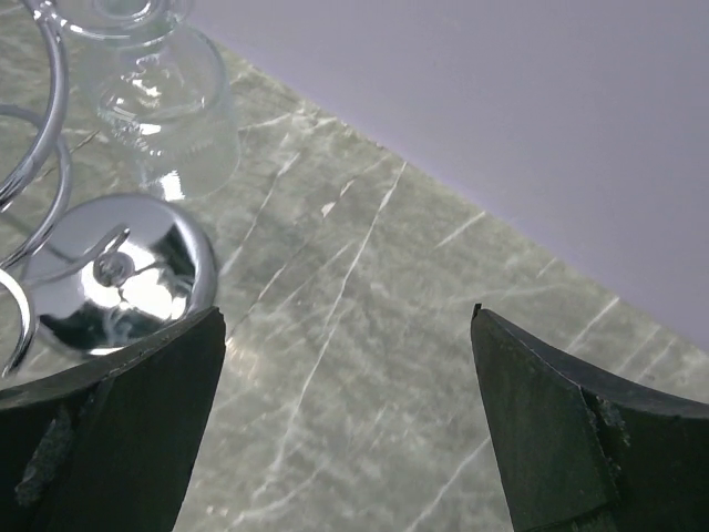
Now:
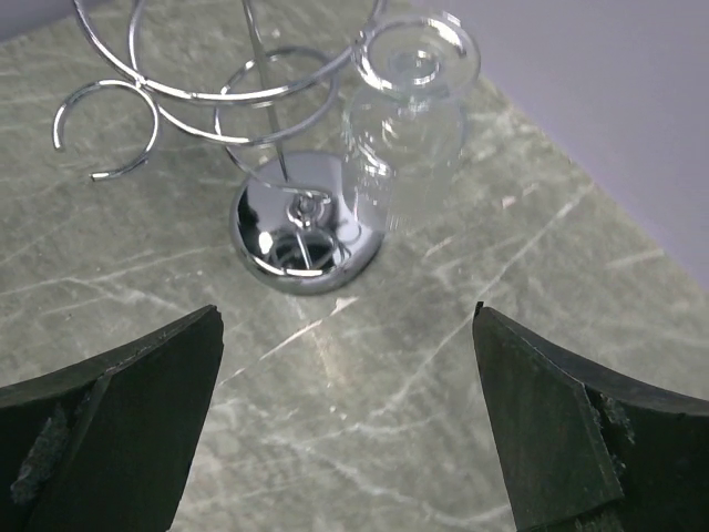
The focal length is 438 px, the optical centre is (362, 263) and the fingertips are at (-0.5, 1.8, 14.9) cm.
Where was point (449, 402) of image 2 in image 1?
[329, 447]
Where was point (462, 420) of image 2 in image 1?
[348, 460]
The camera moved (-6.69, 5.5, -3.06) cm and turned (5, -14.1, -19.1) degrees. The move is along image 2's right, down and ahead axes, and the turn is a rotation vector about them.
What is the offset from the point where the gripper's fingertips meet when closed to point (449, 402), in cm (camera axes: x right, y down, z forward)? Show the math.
Same point in image 1: (329, 447)
Lens distortion: small
With the camera's turn undone = (329, 447) rotated by (-5, 14.1, 19.1) degrees = (369, 488)
Disparity in y = 488 − 402 = 86 px
Pixels from centre = 488 − 263 = 225 px
Depth = (focal length × move down − pixels from centre × move ahead) / disparity = (438 × 5.5 − 225 × (-3.06)) / 86 = (2409 − (-688.5)) / 86 = 3097.5 / 86 = 36.0 cm
Right of the camera = (x − centre x) × depth / focal length = (449 − 362) × 36.0 / 438 = 7.2 cm
Down from the camera = (y − centre y) × depth / focal length = (402 − 263) × 36.0 / 438 = 11.4 cm
Offset = (right, down, depth) − fingertips = (7.2, 11.4, 36.0) − (-0.5, 1.8, 14.9) = (7.7, 9.6, 21.1) cm
Would closing now pinch that exact spot? no
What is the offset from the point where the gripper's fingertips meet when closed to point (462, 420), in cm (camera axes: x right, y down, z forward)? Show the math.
Same point in image 1: (348, 460)
Lens distortion: small
With the camera's turn undone = (348, 460) rotated by (-5, 14.1, 19.1) degrees = (383, 510)
Disparity in y = 510 − 420 = 90 px
Pixels from centre = 510 − 263 = 247 px
Depth = (focal length × move down − pixels from centre × move ahead) / disparity = (438 × 5.5 − 247 × (-3.06)) / 90 = (2409 − (-755.82)) / 90 = 3164.82 / 90 = 35.2 cm
Right of the camera = (x − centre x) × depth / focal length = (462 − 362) × 35.2 / 438 = 8.0 cm
Down from the camera = (y − centre y) × depth / focal length = (420 − 263) × 35.2 / 438 = 12.6 cm
Offset = (right, down, depth) − fingertips = (8.0, 12.6, 35.2) − (-0.5, 1.8, 14.9) = (8.5, 10.8, 20.3) cm
Would closing now pinch that exact spot? no
